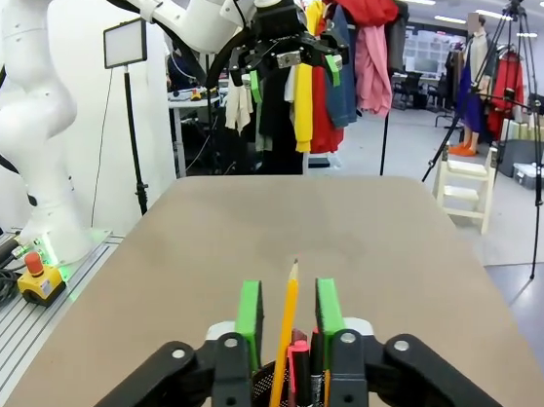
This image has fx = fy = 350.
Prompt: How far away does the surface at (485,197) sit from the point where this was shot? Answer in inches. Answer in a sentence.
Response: From the lens, the surface at (485,197) is about 90.2 in away.

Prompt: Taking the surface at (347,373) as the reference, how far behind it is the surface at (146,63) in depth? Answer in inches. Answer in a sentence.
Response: Subtracting the depth of the surface at (347,373) from that of the surface at (146,63) gives 57.1 in.

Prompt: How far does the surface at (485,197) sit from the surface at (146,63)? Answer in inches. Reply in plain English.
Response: Straight-line distance, the surface at (146,63) to the surface at (485,197): 94.0 in.

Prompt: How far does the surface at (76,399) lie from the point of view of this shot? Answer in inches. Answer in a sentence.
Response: The depth of the surface at (76,399) is 11.5 in.

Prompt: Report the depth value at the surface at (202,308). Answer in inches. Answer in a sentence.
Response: Looking through the camera, the surface at (202,308) is about 17.2 in away.

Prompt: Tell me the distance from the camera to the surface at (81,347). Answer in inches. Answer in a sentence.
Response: The distance between the lens and the surface at (81,347) is 14.3 in.

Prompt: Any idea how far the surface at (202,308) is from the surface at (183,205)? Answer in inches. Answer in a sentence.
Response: The vector from the surface at (202,308) to the surface at (183,205) has a length of 12.9 in.

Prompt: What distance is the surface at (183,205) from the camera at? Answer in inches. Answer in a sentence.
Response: The surface at (183,205) is at a depth of 28.4 in.

